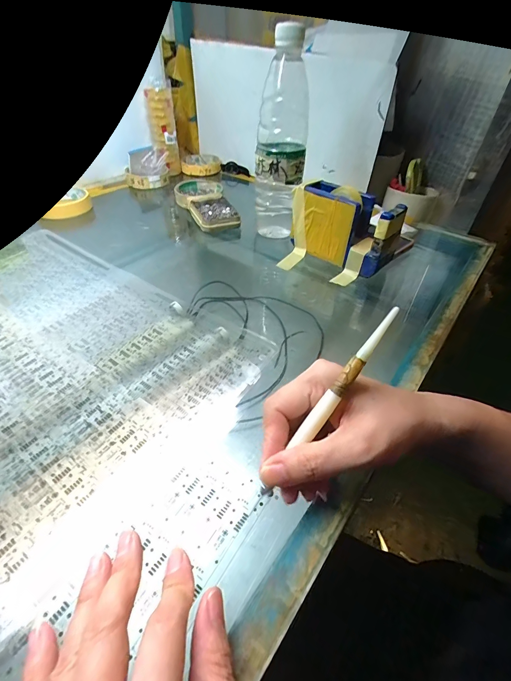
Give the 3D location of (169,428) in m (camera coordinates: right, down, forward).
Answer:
(-0.064, 0.066, 0.241)

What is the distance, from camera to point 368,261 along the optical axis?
391 mm

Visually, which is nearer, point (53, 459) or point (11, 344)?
point (53, 459)

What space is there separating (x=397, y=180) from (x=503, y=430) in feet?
1.681

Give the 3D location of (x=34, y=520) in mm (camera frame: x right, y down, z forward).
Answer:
(-133, 108, 195)

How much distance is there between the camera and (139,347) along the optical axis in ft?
1.003

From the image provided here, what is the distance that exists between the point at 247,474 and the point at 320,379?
3.19 inches

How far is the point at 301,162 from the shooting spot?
0.421 meters

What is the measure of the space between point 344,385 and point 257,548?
107mm

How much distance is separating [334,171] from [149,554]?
615mm

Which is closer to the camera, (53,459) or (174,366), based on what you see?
(53,459)

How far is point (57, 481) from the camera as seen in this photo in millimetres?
212

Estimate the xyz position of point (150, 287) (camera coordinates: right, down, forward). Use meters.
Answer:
(-0.121, -0.061, 0.374)

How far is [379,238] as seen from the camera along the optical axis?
36.5 cm

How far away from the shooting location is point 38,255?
42.7cm

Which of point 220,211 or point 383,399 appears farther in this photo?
point 220,211

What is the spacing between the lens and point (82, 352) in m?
0.298

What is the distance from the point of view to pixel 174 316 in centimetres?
34.0

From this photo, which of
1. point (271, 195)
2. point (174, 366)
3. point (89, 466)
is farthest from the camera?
point (271, 195)

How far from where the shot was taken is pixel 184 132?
2.433ft

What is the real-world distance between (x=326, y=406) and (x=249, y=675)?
13.3 cm

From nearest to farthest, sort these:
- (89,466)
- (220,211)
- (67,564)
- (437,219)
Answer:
(67,564) → (89,466) → (220,211) → (437,219)

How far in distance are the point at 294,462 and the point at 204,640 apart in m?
0.088
